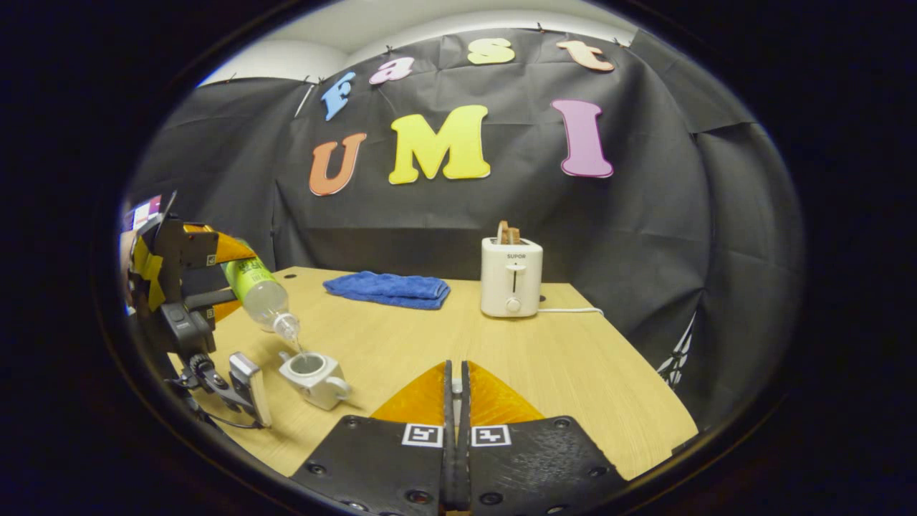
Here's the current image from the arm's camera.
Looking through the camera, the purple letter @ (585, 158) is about 20.0 inches away.
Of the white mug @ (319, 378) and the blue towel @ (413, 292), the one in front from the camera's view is the white mug.
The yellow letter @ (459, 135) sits 24.9 inches from the camera.
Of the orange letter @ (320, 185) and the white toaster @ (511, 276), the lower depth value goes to the white toaster.
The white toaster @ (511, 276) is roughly 4.9 inches across.
